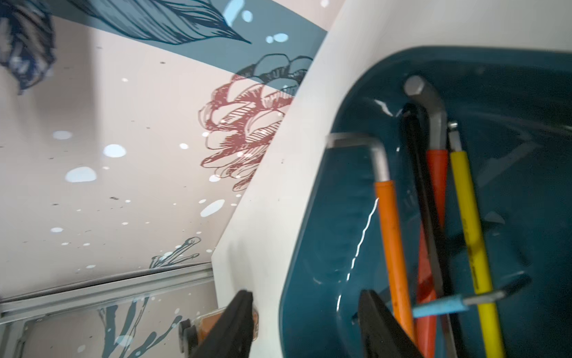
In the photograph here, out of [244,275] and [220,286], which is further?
[220,286]

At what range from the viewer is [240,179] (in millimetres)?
443

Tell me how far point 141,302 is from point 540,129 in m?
0.729

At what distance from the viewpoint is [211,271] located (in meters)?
0.659

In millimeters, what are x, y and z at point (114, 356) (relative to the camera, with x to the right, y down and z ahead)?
(-350, 339, 518)

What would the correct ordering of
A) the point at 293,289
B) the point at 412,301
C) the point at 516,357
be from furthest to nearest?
the point at 293,289 → the point at 412,301 → the point at 516,357

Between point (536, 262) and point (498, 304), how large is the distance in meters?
0.031

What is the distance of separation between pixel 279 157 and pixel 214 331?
285 millimetres

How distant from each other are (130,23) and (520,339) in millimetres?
369

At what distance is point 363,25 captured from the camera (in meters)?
0.215

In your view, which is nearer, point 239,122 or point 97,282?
point 239,122

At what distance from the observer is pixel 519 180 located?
0.116 metres

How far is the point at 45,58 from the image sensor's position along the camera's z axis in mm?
229

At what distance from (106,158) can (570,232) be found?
442 mm

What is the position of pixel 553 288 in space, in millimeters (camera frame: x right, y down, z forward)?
(133, 51, 107)

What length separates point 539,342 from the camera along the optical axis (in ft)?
0.367

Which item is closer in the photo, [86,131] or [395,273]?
[395,273]

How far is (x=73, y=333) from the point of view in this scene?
513mm

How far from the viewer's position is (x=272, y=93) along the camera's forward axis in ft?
1.062

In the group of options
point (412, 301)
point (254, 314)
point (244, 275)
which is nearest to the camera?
point (412, 301)

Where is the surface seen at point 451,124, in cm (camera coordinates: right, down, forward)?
(10.6, -3.3, 13.9)

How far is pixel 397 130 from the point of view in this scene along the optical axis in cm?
16.5

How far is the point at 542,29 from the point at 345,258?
0.200 meters
